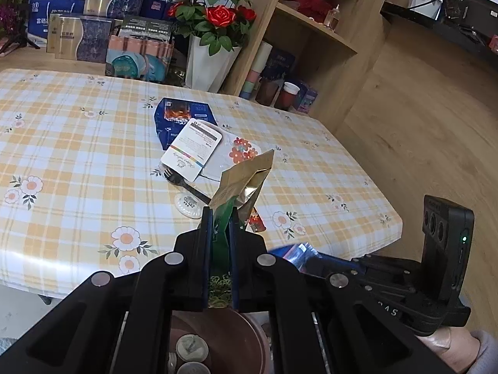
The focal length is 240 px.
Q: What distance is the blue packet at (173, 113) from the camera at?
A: Estimated at 53.0cm.
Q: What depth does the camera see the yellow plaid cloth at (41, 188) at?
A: The yellow plaid cloth at (41, 188) sits about 27.9cm away.
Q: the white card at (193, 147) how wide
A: That'd be about 7.0cm.
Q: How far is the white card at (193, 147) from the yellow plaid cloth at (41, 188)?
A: About 27.0cm, straight-line.
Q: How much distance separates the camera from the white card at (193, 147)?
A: The camera is 42.3cm from the white card at (193, 147).
